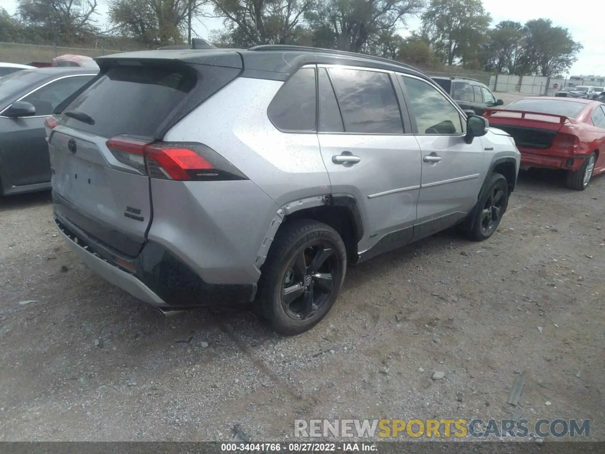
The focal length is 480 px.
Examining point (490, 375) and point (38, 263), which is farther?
point (38, 263)

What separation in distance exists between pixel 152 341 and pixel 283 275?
1.01m

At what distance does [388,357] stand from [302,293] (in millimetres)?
707

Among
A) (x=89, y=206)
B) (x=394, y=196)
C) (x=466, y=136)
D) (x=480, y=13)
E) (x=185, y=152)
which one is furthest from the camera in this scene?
(x=480, y=13)

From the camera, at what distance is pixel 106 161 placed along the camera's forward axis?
2.71m

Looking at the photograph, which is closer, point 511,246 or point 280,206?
point 280,206

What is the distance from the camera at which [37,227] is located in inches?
200

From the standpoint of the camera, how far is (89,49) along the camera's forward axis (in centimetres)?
2577

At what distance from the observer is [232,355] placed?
315 cm

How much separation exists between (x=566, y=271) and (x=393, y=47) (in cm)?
4819

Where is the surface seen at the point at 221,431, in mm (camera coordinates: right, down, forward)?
(-424, 1067, 2529)

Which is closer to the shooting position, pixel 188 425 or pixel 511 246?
pixel 188 425

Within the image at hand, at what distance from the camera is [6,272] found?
4062mm

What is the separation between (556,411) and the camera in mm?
2809

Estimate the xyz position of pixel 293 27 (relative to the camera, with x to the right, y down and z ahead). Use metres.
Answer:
(-0.81, -17.35, 42.19)

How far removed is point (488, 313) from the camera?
12.7 ft

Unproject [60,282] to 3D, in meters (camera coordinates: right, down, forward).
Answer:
(-1.97, 0.45, 3.94)

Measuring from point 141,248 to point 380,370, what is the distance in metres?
1.65

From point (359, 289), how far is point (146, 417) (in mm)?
2121

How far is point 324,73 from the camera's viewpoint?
3322mm

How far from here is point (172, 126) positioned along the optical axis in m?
2.57

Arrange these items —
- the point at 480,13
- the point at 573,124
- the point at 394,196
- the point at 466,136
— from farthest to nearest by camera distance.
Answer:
the point at 480,13 → the point at 573,124 → the point at 466,136 → the point at 394,196

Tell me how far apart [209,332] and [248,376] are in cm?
56
